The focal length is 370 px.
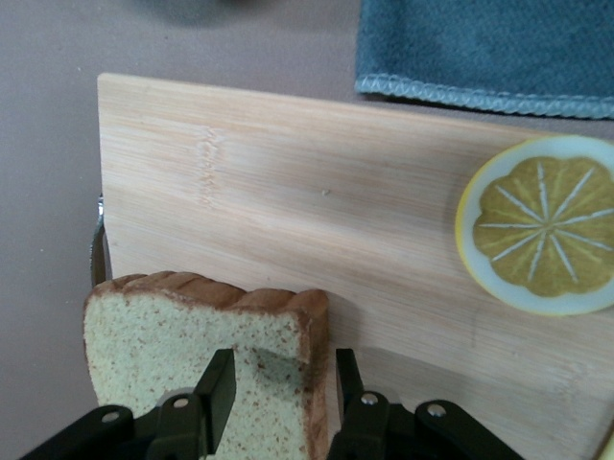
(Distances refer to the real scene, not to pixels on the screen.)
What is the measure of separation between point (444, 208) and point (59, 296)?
0.851 feet

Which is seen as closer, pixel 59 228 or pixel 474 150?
pixel 474 150

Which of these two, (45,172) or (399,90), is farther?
(45,172)

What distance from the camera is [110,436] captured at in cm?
10.0

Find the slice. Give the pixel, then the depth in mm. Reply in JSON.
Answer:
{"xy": [192, 335], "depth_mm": 174}

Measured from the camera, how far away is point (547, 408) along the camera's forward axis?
0.441 ft

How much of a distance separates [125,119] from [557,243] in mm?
189

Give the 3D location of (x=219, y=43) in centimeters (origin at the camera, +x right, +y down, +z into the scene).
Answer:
(-4.0, -8.3, 16.3)

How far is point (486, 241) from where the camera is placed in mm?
126

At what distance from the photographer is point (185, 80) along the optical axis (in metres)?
0.174

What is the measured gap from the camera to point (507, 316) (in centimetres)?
13.2

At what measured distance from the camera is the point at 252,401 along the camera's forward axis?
168 mm

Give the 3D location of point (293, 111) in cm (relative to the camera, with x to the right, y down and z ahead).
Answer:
(-0.6, -4.7, 14.5)

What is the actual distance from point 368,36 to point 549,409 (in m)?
0.148

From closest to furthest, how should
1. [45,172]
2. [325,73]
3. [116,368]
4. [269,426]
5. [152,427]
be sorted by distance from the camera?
1. [152,427]
2. [325,73]
3. [269,426]
4. [116,368]
5. [45,172]

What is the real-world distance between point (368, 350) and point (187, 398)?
2.99 inches

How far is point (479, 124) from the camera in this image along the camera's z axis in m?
0.121

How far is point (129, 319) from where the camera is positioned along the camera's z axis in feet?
0.621
